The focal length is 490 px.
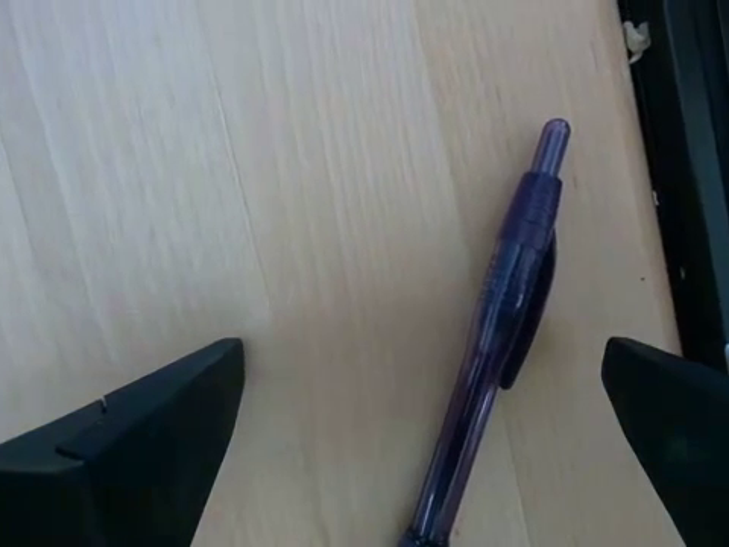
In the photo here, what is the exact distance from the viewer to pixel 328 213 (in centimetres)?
10.8

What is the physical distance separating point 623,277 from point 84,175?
0.122 m

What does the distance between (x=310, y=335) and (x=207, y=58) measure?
0.063 meters

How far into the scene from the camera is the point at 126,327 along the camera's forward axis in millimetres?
106

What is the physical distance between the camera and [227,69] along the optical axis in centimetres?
10.5

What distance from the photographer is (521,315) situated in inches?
4.13

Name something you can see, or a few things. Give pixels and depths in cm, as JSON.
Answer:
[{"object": "purple pen", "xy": [500, 325], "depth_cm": 10.5}]

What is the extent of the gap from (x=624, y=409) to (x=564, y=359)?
0.88 inches

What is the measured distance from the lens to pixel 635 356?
3.62 inches

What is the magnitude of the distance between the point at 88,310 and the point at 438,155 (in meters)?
0.083

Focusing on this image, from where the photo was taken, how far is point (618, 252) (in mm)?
114

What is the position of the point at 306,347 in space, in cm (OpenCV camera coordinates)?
(-1.3, 1.6, 10.9)

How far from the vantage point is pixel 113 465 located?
6.3 centimetres

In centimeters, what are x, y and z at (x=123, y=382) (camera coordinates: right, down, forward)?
(-5.2, 2.4, 10.7)

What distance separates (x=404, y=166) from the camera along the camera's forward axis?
0.358 feet
